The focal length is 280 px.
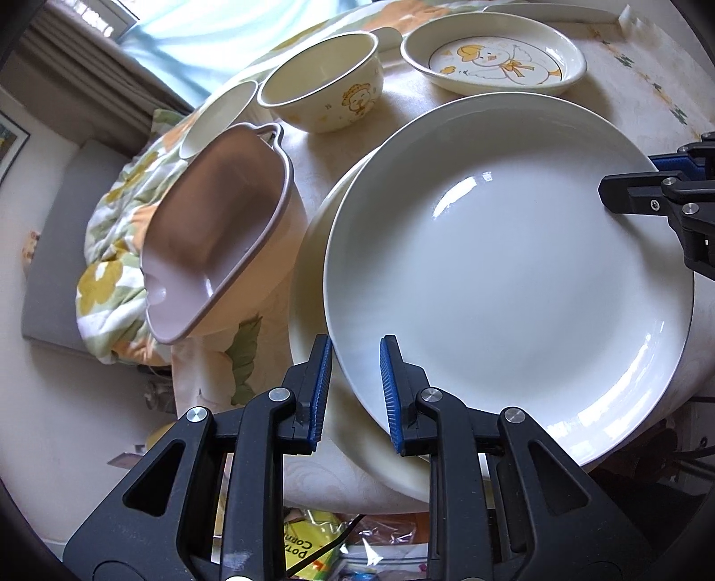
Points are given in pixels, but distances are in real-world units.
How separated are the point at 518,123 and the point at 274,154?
0.464 feet

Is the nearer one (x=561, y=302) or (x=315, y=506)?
(x=561, y=302)

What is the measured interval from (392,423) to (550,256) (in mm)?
104

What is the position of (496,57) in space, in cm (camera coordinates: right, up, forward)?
(13.6, 21.5, 18.2)

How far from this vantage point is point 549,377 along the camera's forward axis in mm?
90

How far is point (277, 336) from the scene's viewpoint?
0.573 ft

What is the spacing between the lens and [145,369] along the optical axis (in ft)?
3.00

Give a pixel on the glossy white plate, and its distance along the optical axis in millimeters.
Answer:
(505, 267), 118 millimeters

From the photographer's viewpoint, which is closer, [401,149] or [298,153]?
[401,149]

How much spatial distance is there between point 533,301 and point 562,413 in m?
0.05

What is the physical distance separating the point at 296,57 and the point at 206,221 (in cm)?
18.2

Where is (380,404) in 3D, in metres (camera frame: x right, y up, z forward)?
(0.009, -0.052, 0.102)

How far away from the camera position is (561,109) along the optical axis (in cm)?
9.2

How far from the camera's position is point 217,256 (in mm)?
226

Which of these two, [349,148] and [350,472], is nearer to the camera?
[350,472]

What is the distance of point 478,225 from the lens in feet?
0.43

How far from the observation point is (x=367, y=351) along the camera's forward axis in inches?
4.61

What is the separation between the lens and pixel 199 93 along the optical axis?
1081mm
